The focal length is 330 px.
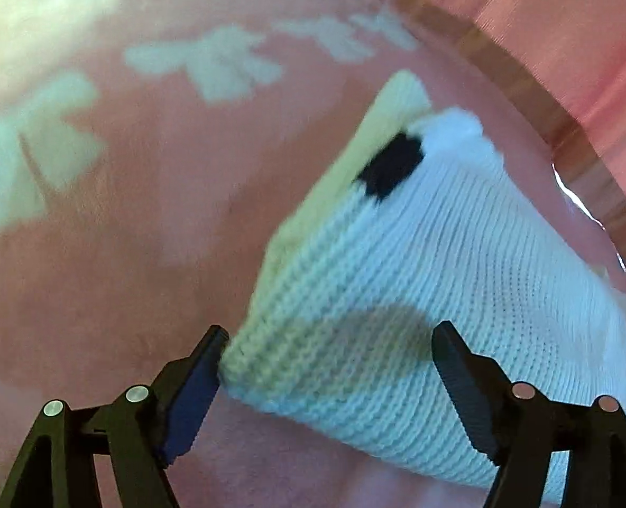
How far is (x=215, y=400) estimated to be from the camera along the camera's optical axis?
112mm

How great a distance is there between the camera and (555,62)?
29.8 cm

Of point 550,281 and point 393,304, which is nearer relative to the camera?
point 393,304

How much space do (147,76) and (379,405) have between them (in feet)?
0.732

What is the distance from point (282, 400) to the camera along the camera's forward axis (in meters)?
0.100

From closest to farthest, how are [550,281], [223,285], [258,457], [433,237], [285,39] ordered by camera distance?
1. [258,457]
2. [223,285]
3. [433,237]
4. [550,281]
5. [285,39]

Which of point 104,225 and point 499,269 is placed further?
point 499,269

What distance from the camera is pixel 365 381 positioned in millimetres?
108

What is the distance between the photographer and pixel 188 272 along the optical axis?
12.9cm

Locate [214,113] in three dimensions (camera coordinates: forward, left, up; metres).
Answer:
(0.174, 0.059, 0.083)

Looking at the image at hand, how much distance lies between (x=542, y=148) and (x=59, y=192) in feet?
1.852

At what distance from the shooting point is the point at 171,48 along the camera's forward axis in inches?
7.42

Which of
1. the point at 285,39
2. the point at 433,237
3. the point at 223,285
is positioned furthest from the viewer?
the point at 285,39

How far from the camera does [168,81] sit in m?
0.173

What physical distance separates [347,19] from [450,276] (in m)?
0.353

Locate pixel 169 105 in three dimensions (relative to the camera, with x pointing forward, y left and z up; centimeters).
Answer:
(16.5, 8.6, 8.6)

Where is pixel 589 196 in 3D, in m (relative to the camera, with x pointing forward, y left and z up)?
(0.357, -0.422, 0.083)

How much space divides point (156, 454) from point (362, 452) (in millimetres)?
96

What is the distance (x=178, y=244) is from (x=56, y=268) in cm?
5.8

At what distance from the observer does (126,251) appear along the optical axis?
0.122 meters

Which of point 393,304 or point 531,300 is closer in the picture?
point 393,304

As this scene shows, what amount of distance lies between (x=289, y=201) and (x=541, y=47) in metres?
0.433

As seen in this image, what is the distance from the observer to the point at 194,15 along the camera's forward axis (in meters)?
0.219
